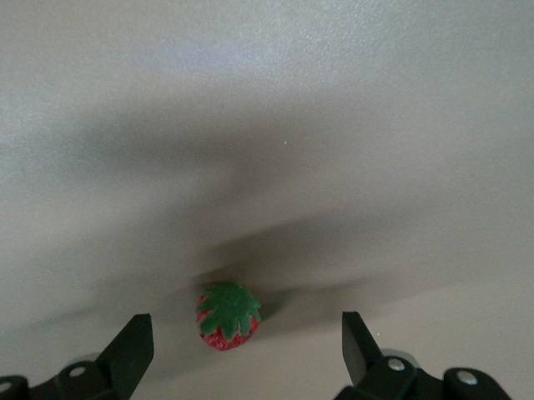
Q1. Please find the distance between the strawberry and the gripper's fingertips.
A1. The strawberry sits 0.017 metres from the gripper's fingertips.

